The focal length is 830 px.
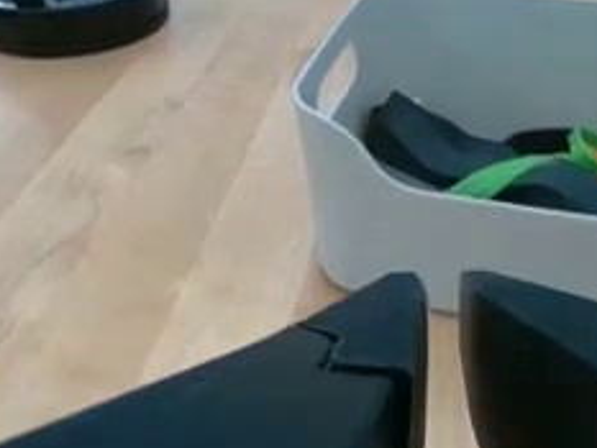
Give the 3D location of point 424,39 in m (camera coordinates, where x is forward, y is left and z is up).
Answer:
(0.386, -0.060, 0.088)

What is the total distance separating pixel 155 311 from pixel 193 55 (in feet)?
0.773

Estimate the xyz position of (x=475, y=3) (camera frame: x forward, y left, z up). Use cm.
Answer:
(37.5, -8.2, 10.2)

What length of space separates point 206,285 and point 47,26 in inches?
10.02

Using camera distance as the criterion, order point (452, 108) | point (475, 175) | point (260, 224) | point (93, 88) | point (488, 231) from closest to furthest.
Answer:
1. point (488, 231)
2. point (475, 175)
3. point (260, 224)
4. point (452, 108)
5. point (93, 88)

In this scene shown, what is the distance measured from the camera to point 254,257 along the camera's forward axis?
0.352 m

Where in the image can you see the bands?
(557, 170)

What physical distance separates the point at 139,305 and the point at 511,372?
26.3cm

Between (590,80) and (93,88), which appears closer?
(590,80)

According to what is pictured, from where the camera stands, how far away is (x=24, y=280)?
0.346 metres

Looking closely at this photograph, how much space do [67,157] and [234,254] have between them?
12.0 cm

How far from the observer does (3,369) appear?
0.307 metres

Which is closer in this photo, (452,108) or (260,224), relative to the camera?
(260,224)

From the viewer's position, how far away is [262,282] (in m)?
0.338

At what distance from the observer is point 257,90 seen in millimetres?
476

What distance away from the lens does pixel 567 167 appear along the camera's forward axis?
0.321m

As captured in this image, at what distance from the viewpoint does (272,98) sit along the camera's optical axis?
46.7cm

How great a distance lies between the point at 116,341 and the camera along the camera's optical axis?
1.033 feet
